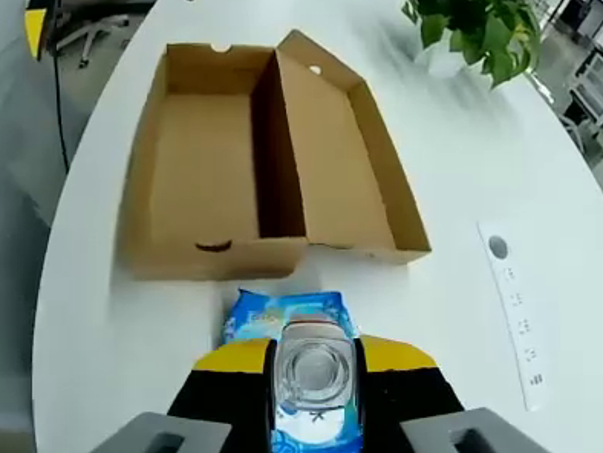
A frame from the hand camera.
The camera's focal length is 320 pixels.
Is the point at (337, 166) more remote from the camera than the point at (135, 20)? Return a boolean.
False
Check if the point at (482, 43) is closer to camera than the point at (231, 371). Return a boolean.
False
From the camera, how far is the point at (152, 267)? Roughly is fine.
I'd say 0.27 m.
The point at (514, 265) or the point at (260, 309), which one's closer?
The nearer one is the point at (260, 309).
